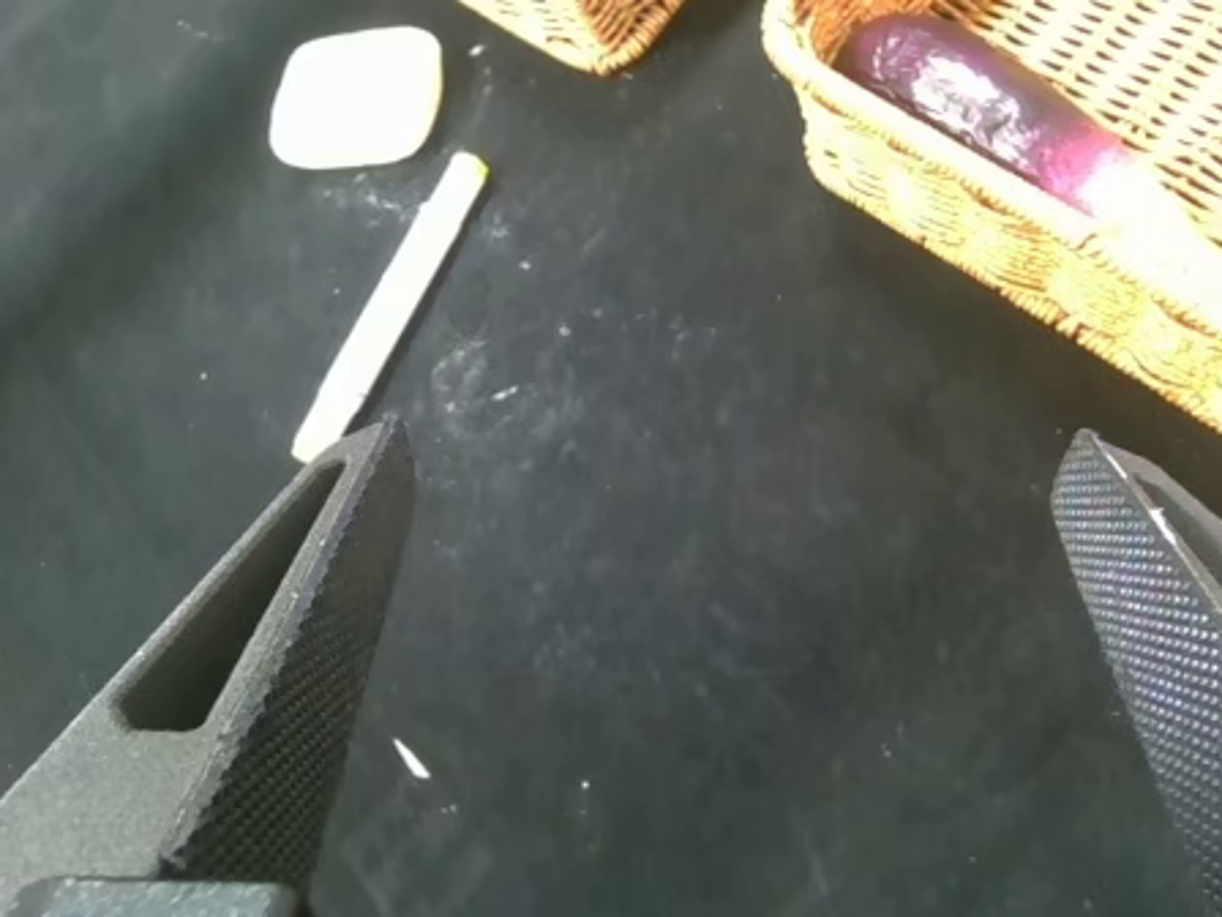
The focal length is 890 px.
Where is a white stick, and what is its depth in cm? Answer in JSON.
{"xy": [410, 274], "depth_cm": 39.6}
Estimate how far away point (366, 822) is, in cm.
34.3
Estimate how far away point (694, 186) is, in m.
0.360
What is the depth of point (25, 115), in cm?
54.7
